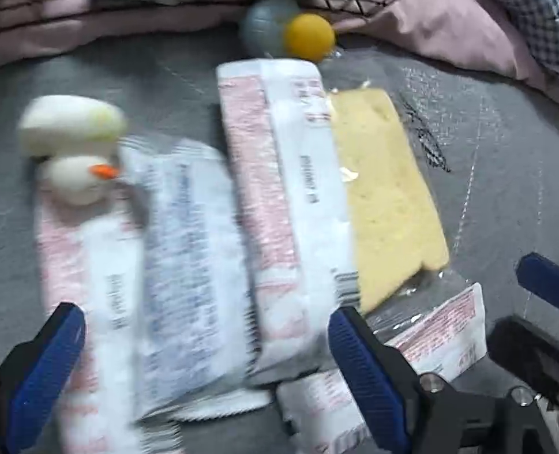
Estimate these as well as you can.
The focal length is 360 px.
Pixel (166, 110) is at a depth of 174mm.
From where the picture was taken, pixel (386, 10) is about 232mm away.
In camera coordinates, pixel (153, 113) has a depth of 172mm.
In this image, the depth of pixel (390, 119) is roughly 215mm.
